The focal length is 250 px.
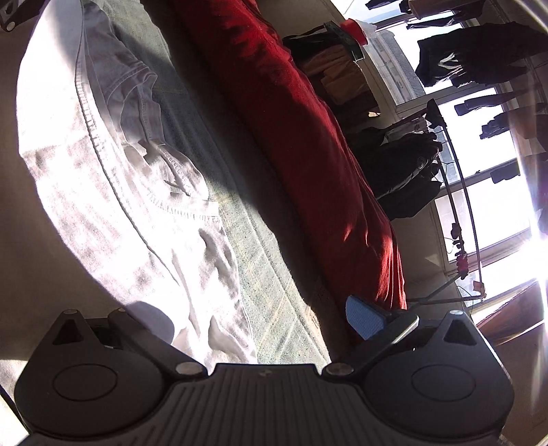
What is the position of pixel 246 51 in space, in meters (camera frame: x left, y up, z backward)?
(0.032, 0.319, -0.357)

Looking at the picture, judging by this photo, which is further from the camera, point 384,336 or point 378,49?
point 378,49

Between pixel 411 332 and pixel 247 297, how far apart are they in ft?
0.691

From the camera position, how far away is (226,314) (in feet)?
0.740

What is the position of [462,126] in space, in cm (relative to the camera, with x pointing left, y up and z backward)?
(-165.4, 91.5, -151.2)

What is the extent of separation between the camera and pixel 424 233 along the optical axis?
1.970 m

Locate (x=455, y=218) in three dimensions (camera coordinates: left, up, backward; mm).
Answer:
(-1558, 144, -1670)

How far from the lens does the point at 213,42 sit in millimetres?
346

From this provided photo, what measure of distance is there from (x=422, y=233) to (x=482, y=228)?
0.671m

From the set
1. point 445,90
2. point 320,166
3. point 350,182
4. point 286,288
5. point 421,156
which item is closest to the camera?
point 286,288

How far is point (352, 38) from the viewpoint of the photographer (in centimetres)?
110.9

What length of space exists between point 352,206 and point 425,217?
1936 millimetres

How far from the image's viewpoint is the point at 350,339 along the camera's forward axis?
52.0cm

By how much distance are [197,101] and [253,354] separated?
323 millimetres

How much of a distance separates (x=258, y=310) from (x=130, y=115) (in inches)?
9.53

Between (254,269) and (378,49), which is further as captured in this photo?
(378,49)

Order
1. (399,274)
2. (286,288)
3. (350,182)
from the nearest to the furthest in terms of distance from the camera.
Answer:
1. (286,288)
2. (350,182)
3. (399,274)

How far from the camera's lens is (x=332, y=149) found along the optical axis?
436 mm

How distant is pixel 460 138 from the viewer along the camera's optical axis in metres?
1.566

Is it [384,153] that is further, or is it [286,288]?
[384,153]

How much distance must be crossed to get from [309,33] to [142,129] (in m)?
1.727

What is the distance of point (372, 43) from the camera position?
156.0 centimetres

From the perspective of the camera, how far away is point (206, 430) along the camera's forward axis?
3.8 centimetres
